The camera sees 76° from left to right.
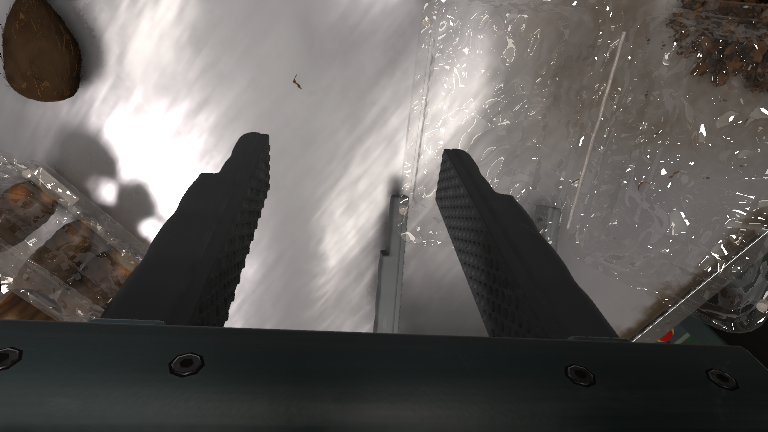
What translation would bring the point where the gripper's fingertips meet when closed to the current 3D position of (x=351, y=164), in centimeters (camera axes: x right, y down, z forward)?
(-1.3, -1.9, 16.7)

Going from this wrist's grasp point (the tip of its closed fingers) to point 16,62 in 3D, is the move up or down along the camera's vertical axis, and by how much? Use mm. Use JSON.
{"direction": "up", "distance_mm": 71}

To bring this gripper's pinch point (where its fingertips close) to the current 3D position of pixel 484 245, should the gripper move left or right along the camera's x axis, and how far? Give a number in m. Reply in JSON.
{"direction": "right", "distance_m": 0.041}

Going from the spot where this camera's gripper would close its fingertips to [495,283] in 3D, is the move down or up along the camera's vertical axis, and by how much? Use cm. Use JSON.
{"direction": "down", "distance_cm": 3.8}

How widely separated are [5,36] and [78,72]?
0.130 feet

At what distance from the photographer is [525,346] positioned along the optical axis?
0.08 meters

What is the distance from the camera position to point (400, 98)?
1.163 feet

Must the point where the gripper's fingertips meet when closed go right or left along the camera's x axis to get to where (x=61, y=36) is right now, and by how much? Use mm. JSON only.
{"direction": "left", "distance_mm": 185}

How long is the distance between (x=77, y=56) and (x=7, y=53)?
35 millimetres

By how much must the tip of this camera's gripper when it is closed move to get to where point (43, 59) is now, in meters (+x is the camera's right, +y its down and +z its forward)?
(-0.193, -0.074, 0.090)

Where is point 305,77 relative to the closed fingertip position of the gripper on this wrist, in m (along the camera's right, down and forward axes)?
(-0.043, -0.076, 0.137)

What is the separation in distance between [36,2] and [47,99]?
0.06 metres

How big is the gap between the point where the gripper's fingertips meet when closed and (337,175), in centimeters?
17.2

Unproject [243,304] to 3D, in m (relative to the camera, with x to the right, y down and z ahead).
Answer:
(-0.120, 0.076, 0.422)

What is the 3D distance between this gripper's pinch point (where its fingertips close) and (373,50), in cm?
16.2

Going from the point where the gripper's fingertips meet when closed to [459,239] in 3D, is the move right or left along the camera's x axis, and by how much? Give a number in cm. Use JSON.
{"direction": "right", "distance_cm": 3.8}

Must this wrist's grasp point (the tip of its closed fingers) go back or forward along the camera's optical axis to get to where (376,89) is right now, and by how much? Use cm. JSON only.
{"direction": "forward", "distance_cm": 14.4}

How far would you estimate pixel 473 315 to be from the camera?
0.44m

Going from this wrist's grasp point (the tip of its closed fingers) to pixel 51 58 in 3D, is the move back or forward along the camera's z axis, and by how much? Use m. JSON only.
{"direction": "forward", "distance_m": 0.092}

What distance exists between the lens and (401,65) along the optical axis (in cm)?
34.4
